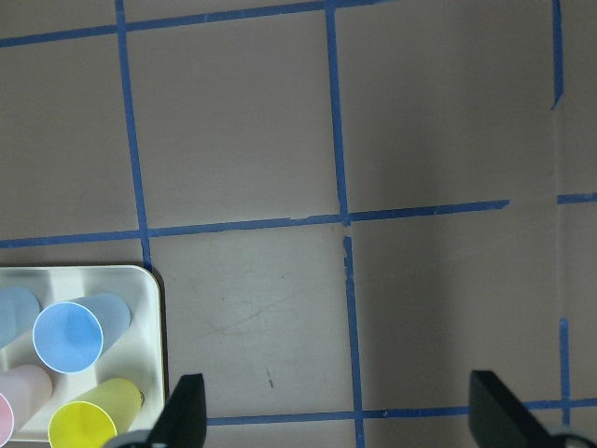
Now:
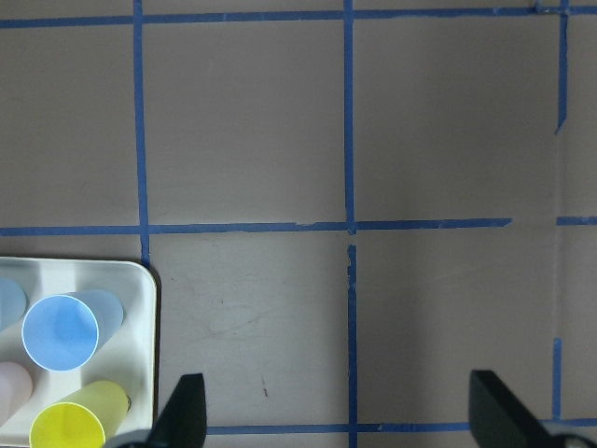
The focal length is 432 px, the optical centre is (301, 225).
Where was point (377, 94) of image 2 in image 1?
[363, 83]
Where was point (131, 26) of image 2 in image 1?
[116, 35]
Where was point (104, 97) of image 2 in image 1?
[95, 107]
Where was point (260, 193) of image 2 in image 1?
[253, 191]
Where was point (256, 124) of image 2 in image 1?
[244, 122]
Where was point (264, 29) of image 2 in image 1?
[245, 26]
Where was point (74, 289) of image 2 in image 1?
[82, 294]
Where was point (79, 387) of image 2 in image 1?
[95, 385]
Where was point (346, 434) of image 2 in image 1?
[352, 421]
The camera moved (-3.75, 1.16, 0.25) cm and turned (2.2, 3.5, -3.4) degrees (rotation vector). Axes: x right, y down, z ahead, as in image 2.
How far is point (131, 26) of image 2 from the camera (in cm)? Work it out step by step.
Match in image 1: (116, 35)
Lens distortion: small
Without the rotation = (116, 35) rotated by (-2.2, -3.5, 3.4) degrees = (99, 38)
Shift in x = 99 − 131 = -32 px
Pixels from centre = 99 − 301 = -202 px
Depth = (focal length × move right − pixels from centre × move ahead) ÷ shift = (432 × (-3.75) − (-202) × 0.25) ÷ (-32) = (-1620 − (-50.5)) ÷ (-32) = -1569.5 ÷ (-32) = 49.0 cm
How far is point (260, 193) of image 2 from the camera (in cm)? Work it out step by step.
Match in image 1: (253, 191)
Lens distortion: small
Without the rotation = (253, 191) rotated by (-2.2, -3.5, 3.4) degrees = (228, 204)
Shift in x = 228 − 260 = -32 px
Pixels from centre = 228 − 301 = -73 px
Depth = (focal length × move right − pixels from centre × move ahead) ÷ shift = (432 × (-3.75) − (-73) × 0.25) ÷ (-32) = (-1620 − (-18.25)) ÷ (-32) = -1601.75 ÷ (-32) = 50.1 cm
